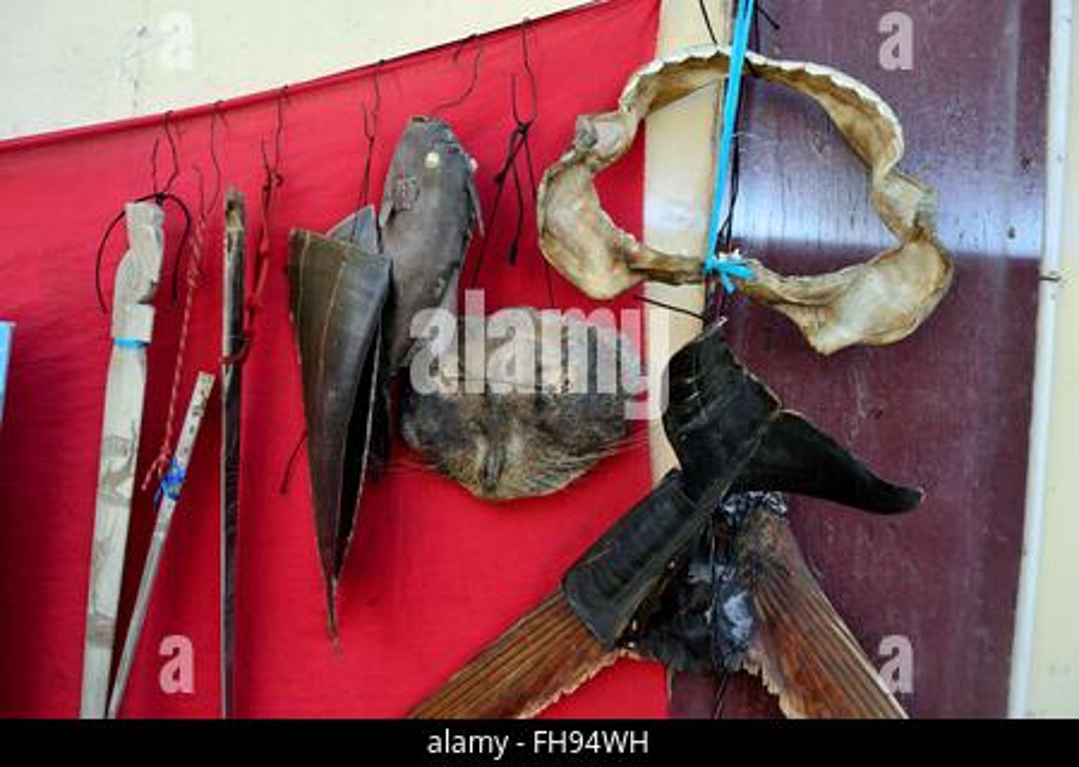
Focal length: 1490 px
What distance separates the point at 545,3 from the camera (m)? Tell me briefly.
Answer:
Roughly 1.97 m.
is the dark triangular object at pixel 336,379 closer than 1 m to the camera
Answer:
no
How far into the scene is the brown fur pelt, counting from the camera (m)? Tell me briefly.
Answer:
Close to 1.85 m.
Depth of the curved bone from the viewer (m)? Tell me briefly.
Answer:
1.78 m from the camera.
